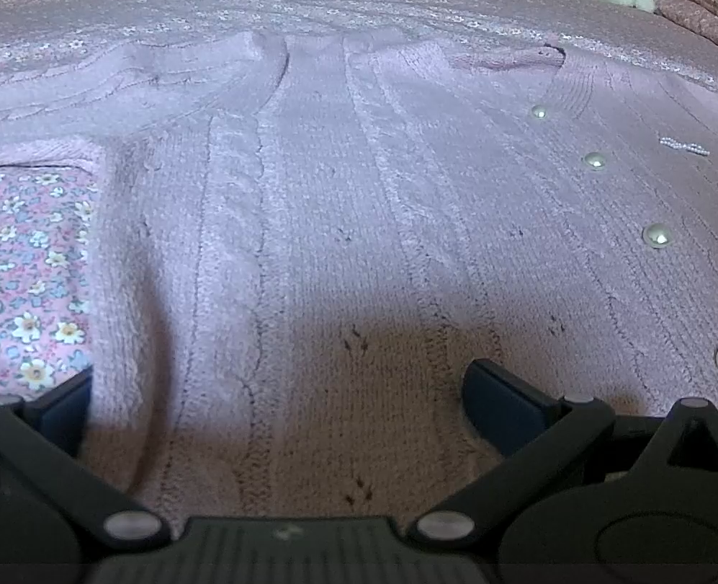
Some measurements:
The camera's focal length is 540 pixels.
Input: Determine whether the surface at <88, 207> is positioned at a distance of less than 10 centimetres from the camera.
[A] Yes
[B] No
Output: B
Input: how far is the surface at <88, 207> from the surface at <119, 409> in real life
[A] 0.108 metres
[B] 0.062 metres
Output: A
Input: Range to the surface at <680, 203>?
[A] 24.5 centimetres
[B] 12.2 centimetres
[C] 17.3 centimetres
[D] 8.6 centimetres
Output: A
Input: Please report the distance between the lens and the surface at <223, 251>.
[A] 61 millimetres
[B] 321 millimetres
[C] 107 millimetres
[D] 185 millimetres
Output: D
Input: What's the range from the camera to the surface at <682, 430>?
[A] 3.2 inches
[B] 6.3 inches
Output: A
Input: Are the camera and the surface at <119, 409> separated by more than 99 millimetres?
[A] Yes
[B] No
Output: A
